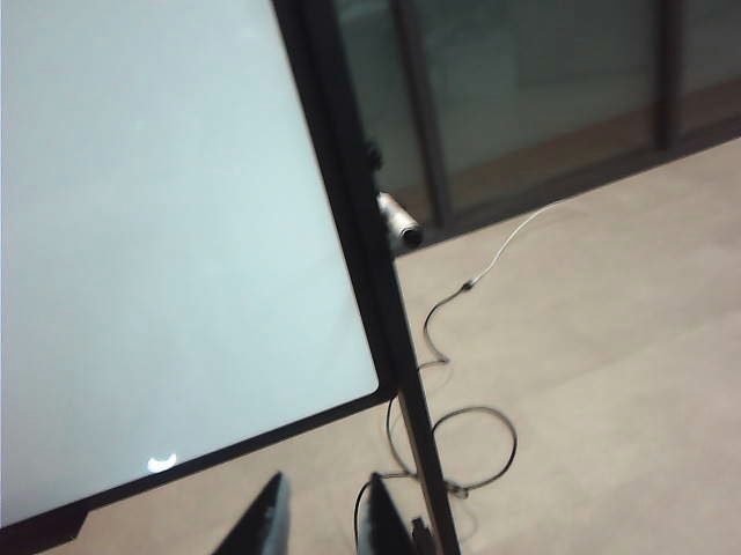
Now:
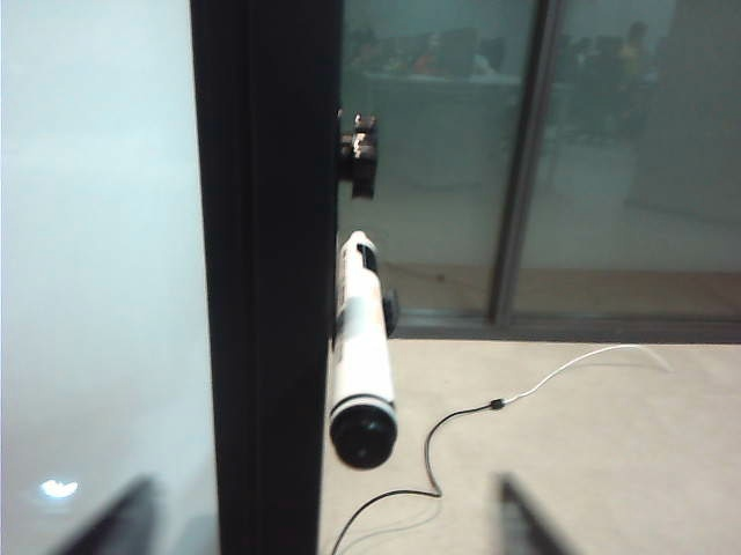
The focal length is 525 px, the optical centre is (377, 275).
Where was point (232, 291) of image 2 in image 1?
[349, 210]
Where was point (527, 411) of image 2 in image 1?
[491, 283]
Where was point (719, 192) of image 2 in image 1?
[585, 53]
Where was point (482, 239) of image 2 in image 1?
[410, 159]
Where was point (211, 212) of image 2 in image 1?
[335, 183]
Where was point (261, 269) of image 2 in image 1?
[360, 197]
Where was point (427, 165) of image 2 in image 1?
hidden
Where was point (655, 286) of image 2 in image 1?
[560, 148]
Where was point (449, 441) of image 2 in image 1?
[441, 324]
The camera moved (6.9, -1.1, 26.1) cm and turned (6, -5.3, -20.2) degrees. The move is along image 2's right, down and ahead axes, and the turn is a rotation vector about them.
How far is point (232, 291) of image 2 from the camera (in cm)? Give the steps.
In image 1: (349, 210)
Lens distortion: small
With the camera's turn undone = (349, 210) rotated by (-6, 5.3, 20.2) degrees = (411, 267)
Disparity in x = 411 - 232 = 179 px
Pixels from centre = 411 - 377 = 34 px
Depth = (focal length * move right - pixels from centre * move ahead) / disparity = (525 * 6.9 - 34 * 26.1) / 179 = (3622.5 - 887.4) / 179 = 2735.1 / 179 = 15.3 cm
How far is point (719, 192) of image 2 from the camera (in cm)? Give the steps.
In image 1: (585, 53)
Lens distortion: small
With the camera's turn undone = (585, 53) rotated by (-6, 5.3, 20.2) degrees = (692, 199)
Disparity in x = 692 - 719 = -27 px
Pixels from centre = 692 - 377 = 315 px
Depth = (focal length * move right - pixels from centre * move ahead) / disparity = (525 * 6.9 - 315 * 26.1) / (-27) = (3622.5 - 8221.5) / (-27) = -4599 / (-27) = 170.3 cm
